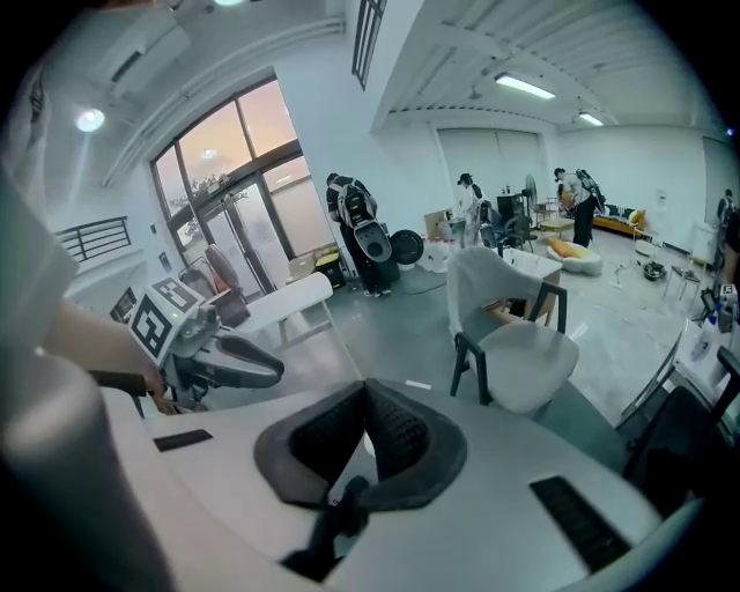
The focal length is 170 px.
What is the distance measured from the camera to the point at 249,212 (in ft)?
9.402

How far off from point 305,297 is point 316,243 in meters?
2.706

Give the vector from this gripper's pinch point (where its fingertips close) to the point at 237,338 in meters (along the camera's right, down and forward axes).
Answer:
(-0.182, 0.010, 0.109)

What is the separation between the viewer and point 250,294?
350.1 cm

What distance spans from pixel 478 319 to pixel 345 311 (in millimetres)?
1549

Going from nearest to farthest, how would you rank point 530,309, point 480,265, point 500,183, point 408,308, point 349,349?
point 480,265 → point 530,309 → point 349,349 → point 408,308 → point 500,183

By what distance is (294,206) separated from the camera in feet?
9.857

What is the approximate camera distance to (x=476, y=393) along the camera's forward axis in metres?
0.858

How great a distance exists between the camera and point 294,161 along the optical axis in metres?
2.645

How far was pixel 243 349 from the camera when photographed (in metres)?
0.218

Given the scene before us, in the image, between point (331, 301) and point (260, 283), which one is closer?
point (331, 301)

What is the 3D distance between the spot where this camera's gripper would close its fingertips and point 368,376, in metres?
1.293

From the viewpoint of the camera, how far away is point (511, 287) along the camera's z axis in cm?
67.3

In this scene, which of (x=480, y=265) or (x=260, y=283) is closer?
(x=480, y=265)

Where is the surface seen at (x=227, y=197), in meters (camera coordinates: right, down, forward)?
(-2.770, -1.914, 2.633)

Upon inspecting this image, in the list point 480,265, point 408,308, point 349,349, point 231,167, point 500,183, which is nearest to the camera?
point 480,265

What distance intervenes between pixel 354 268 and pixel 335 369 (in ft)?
6.729

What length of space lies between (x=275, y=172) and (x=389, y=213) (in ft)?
7.471

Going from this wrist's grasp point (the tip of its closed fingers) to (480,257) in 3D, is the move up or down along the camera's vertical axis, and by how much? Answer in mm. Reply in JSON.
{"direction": "up", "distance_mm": 216}

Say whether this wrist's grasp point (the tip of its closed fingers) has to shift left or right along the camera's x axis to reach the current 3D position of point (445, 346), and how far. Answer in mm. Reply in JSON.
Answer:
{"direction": "right", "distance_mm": 615}

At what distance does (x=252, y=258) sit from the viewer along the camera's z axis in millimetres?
3224

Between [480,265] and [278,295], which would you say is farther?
[278,295]

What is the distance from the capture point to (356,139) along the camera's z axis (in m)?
2.382

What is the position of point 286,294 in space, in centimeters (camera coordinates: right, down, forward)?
(-56.2, 0.0, 113.9)

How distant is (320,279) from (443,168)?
324.5 cm

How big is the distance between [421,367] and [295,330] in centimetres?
94.3

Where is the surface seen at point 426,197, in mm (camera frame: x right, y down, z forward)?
(1066, -1791, 2902)
